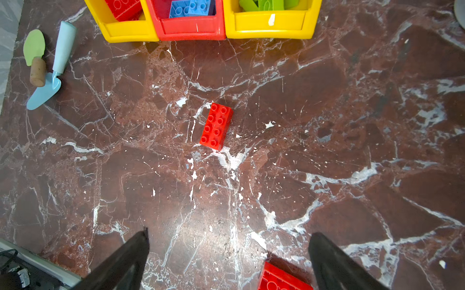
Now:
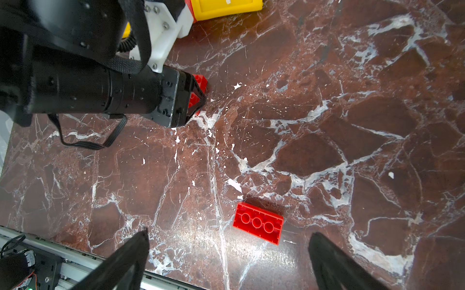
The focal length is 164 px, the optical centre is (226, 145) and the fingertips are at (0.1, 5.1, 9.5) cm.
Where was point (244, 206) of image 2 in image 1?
[272, 274]
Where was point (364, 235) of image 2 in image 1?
out of view
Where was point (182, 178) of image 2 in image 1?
[198, 220]
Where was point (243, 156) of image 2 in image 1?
[270, 210]
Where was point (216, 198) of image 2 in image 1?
[237, 251]
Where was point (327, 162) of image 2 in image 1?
[368, 235]
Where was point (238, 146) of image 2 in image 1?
[265, 196]
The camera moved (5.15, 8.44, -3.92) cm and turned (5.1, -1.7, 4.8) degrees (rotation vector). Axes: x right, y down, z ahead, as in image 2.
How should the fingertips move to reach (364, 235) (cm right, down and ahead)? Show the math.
Same point in image 1: out of view, so can't triangulate
Depth by eye ≈ 20.4 cm
Right of the camera ≈ 17.3 cm
Down from the camera ≈ 10.5 cm
From the fingertips = (right, down, depth) − fingertips = (17.3, 10.5, 20.4) − (0.1, 5.1, 9.5) = (17.2, 5.4, 10.9) cm
Between the fingers? no
